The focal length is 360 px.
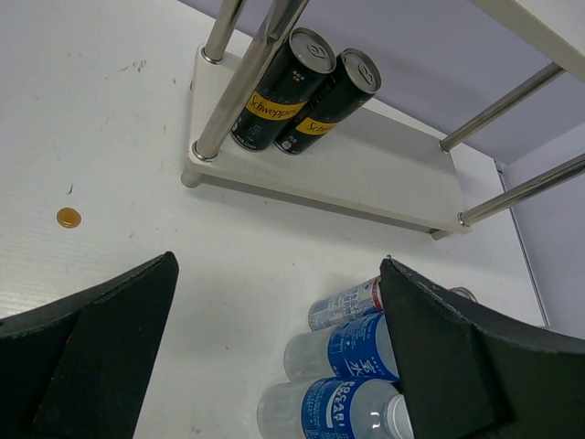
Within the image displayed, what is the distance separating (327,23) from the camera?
0.61 metres

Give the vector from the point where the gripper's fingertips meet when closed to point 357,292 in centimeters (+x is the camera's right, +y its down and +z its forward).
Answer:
(8.1, 6.1, 25.2)

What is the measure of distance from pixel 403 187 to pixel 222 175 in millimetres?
299

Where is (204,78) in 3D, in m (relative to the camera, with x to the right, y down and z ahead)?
(-0.111, -0.183, 0.453)

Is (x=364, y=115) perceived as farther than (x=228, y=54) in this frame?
Yes

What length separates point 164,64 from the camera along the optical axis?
0.51m

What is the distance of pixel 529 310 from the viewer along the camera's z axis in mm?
731

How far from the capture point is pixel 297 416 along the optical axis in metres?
0.32

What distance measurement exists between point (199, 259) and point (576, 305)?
812mm

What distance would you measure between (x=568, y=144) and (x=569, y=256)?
10.79 inches

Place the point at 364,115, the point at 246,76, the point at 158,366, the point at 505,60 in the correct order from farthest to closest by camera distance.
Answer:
the point at 505,60 → the point at 364,115 → the point at 158,366 → the point at 246,76

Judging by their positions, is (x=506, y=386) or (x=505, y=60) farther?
(x=505, y=60)

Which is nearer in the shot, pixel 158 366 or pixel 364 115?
pixel 158 366

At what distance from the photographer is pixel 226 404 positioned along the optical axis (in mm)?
374

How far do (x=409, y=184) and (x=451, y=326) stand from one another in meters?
0.53

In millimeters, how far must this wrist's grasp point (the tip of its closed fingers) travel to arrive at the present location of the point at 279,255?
333

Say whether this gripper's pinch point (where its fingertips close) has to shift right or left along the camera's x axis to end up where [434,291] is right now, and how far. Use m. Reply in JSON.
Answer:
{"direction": "right", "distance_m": 0.048}

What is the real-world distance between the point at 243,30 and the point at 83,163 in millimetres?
381

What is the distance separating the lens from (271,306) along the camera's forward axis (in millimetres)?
445

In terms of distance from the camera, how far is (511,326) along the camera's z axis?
7.9 centimetres

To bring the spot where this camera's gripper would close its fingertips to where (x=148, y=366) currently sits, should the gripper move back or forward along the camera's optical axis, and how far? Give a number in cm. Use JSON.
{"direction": "back", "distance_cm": 2.7}

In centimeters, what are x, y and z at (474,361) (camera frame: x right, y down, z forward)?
(3.8, 2.9, 7.3)

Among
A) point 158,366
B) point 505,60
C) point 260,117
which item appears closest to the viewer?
point 158,366

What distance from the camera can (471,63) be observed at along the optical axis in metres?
0.68

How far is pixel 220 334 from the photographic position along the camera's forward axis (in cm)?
40.1

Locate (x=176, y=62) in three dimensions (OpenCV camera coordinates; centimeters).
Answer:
(-16.9, -23.5, 52.4)

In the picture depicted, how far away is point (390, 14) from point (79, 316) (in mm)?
668
